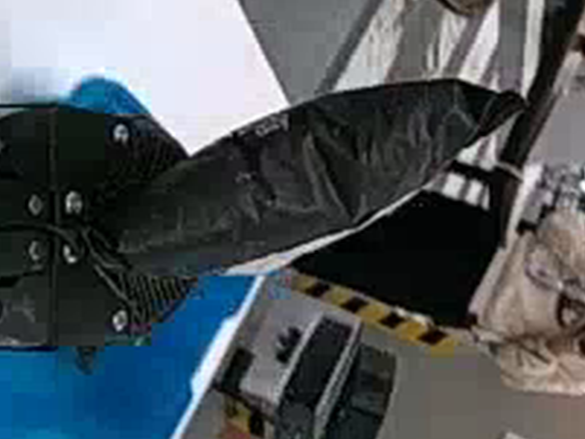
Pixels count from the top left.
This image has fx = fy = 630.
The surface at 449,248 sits 190.4 centimetres from the camera.
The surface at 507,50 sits 545.7 centimetres from the camera.
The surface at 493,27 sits 469.8 centimetres from the camera.
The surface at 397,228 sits 198.0 centimetres from the camera.
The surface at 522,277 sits 174.6 centimetres from the camera.
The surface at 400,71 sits 325.7 centimetres from the camera.
